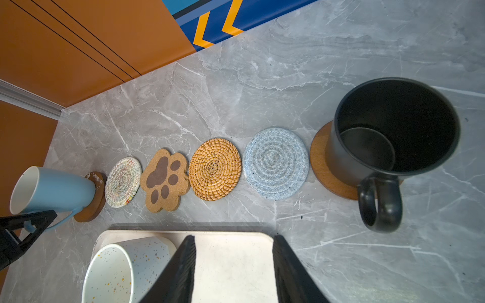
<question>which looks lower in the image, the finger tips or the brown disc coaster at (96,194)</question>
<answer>The finger tips are lower in the image.</answer>
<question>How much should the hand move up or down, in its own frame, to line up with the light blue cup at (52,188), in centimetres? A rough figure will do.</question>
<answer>The up/down offset of the light blue cup at (52,188) from the tool axis, in the gripper's frame, is 13 centimeters down.</answer>
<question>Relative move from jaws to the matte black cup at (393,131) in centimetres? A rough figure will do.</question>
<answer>Right by 18 centimeters, up by 1 centimeter, forward by 12 centimeters.</answer>
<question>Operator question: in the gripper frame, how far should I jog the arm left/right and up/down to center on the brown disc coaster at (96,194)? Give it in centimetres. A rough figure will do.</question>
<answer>To center the brown disc coaster at (96,194) on the tool axis, the gripper moves 32 centimeters left and 18 centimeters down.</answer>
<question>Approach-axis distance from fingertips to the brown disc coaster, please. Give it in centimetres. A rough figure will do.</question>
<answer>25 centimeters.</answer>
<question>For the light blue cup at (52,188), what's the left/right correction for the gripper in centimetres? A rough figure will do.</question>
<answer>Left by 35 centimeters.</answer>
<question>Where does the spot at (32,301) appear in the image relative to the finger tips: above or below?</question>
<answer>The spot at (32,301) appears below the finger tips in the image.</answer>
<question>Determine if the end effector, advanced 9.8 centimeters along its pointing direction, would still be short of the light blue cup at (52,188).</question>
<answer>Yes.</answer>
